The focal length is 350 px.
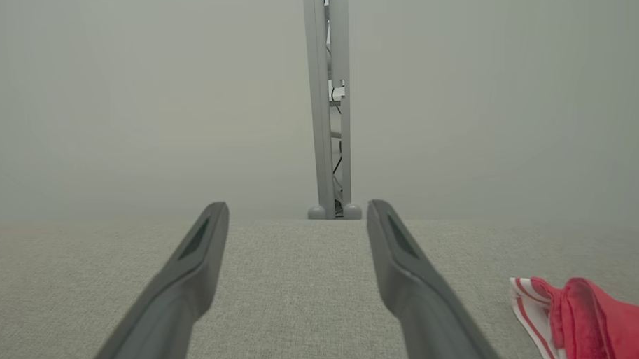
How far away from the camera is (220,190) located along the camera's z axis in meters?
0.746

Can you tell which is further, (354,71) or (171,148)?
(171,148)

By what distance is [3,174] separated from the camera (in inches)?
29.88

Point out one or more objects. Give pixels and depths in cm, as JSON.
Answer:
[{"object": "striped garment", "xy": [636, 338], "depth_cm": 21.3}]

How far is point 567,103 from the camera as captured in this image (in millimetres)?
627

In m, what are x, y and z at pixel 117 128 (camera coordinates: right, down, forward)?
(-0.431, -0.108, 0.701)

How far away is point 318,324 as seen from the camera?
27.5cm

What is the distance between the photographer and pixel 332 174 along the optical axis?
28.61 inches

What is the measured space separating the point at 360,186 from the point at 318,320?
0.474 metres

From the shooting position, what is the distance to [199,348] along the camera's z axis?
0.256 metres

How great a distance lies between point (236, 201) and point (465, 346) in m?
0.716

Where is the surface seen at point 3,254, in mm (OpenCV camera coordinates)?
(-390, 94, 396)

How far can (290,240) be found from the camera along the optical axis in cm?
40.0

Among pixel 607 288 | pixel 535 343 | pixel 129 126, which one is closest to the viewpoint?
pixel 535 343

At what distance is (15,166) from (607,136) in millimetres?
1237

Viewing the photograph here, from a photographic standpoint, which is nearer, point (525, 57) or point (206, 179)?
point (525, 57)

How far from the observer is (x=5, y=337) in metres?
0.265

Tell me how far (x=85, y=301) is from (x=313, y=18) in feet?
1.770
